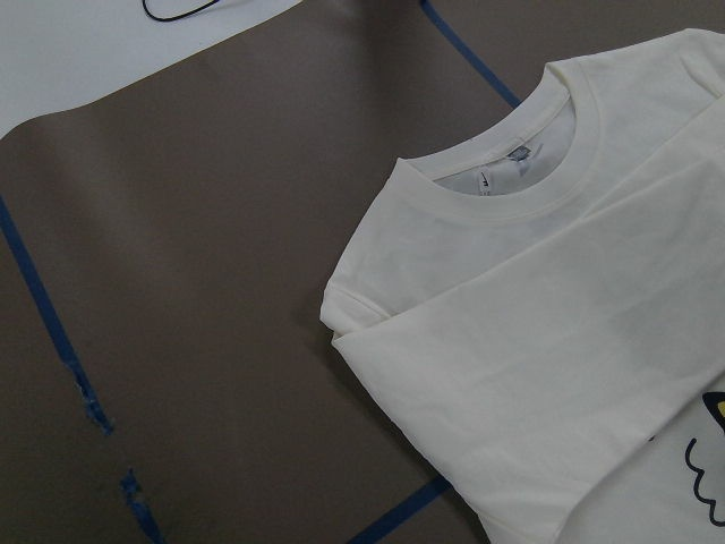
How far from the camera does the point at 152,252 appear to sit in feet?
1.280

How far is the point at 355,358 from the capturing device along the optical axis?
34.9 centimetres

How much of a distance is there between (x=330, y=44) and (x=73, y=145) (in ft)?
0.762

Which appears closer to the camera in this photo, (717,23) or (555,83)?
(555,83)

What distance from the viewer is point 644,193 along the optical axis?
411 mm

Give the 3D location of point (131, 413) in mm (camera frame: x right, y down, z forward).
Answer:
(-152, 91, 346)

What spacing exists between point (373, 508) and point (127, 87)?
38.7 centimetres

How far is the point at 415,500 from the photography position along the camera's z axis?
329 millimetres

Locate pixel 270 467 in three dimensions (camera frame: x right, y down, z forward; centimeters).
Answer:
(-5.9, 12.2, 33.5)

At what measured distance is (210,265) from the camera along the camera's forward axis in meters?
0.387

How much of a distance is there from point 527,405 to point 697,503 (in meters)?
0.118

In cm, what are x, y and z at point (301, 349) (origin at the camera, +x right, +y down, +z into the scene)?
(-4.2, 5.2, 36.5)

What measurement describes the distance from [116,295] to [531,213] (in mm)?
314

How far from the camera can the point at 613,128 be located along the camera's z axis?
0.436 metres

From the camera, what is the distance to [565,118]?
439 millimetres

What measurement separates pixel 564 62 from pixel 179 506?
456 mm

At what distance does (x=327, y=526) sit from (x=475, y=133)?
1.033 feet

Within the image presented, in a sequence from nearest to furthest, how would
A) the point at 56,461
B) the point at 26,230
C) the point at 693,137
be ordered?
the point at 56,461
the point at 26,230
the point at 693,137

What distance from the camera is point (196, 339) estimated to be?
1.200 ft

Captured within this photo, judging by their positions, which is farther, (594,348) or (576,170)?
(576,170)

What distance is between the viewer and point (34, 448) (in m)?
0.337

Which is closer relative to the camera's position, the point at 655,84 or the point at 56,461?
the point at 56,461

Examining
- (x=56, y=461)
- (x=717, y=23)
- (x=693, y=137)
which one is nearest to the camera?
(x=56, y=461)
